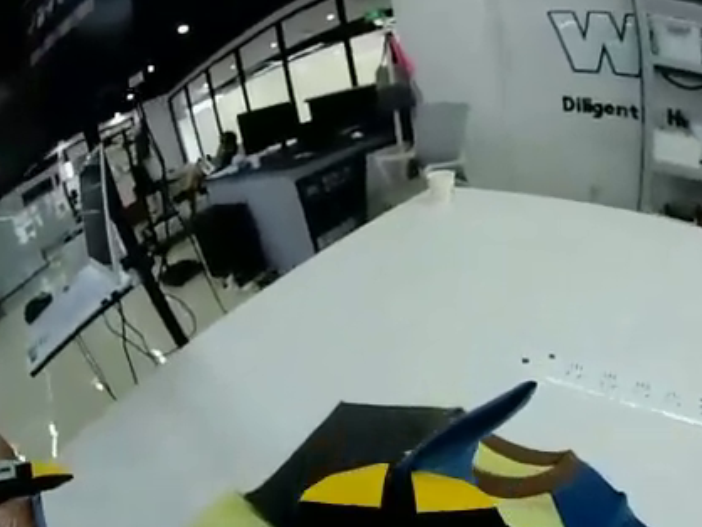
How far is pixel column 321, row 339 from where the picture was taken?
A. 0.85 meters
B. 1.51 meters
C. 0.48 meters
C
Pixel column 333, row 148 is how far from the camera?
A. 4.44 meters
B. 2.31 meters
B
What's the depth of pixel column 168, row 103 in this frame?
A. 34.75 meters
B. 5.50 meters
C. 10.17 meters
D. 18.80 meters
B
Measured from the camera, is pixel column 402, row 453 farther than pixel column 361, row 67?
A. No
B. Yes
A
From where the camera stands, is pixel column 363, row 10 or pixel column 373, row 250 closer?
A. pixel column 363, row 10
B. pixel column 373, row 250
B
